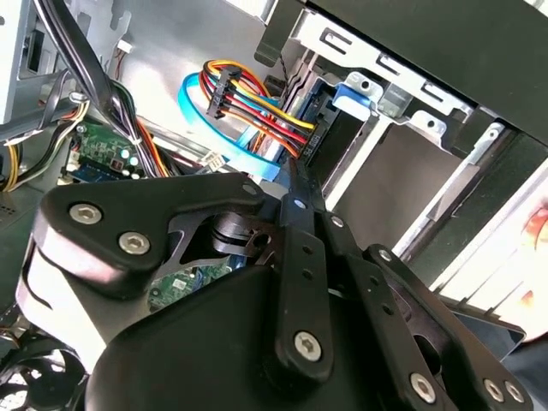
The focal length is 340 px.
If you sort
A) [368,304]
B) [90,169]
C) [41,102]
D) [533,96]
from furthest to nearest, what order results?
[90,169], [41,102], [533,96], [368,304]

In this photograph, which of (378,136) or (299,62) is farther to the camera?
(299,62)

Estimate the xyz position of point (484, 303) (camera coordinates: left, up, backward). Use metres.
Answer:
(-0.256, -0.121, -0.406)

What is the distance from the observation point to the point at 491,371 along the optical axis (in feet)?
0.282

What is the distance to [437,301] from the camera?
0.105 metres

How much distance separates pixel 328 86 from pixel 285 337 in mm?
128

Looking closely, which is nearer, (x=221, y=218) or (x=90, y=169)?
(x=221, y=218)

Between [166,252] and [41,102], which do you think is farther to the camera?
[41,102]

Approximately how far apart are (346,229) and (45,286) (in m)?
0.089

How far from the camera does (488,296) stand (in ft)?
1.316

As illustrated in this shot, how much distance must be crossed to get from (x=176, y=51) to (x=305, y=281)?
268 mm

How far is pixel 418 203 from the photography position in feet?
0.643

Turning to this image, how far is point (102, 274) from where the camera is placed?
2.66 inches

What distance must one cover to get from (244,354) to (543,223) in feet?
1.305

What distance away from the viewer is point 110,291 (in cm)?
7.0

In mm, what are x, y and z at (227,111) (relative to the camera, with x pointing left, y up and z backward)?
(22, 44, -163)

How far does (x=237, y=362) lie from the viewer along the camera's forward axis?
63mm

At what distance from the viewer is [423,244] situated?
0.165 meters

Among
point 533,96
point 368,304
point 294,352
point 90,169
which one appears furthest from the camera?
point 90,169

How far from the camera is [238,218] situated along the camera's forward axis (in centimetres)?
11.0

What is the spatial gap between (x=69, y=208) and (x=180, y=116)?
0.253 metres

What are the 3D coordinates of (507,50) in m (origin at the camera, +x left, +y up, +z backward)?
(-0.088, 0.057, -0.126)

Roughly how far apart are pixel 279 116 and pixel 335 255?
0.256 feet
